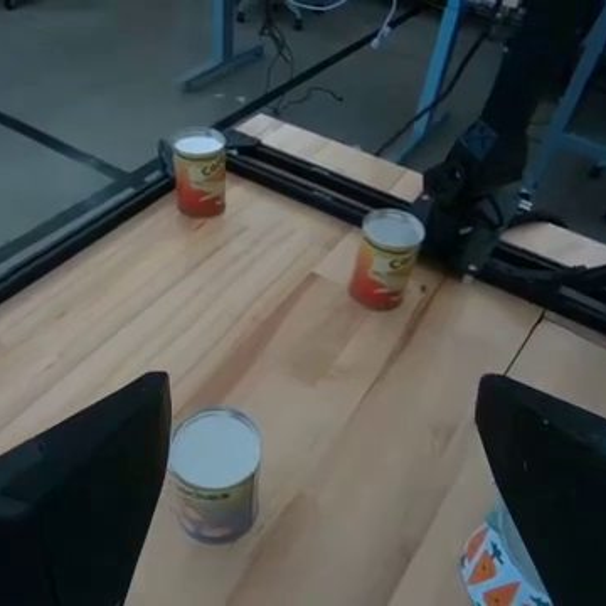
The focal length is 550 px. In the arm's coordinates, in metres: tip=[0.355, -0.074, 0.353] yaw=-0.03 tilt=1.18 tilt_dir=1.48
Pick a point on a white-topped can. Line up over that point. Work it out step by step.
White-topped can: pixel (214, 463)
Where the gripper would land: below the image
Error right in the image ≈ -0.024 m
Error up in the image ≈ 0.143 m
Image right, in the arm's axes = (cos(yaw), sin(yaw)) = (cos(-0.03), sin(-0.03)) = (1.000, -0.030)
Image up, in the arm's axes = (-sin(yaw), cos(yaw)) = (0.030, 1.000)
Move = error right × image right + error up × image up = -0.024 × (1.000, -0.030) + 0.143 × (0.030, 1.000) = (-0.020, 0.144) m
Target = tip + move = (0.355, -0.074) + (-0.020, 0.144) = (0.335, 0.070) m
Length of the move = √((-0.020)² + 0.144²) = 0.145 m
Lined up already (within 0.02 m)? 0.145 ≥ 0.02, so no
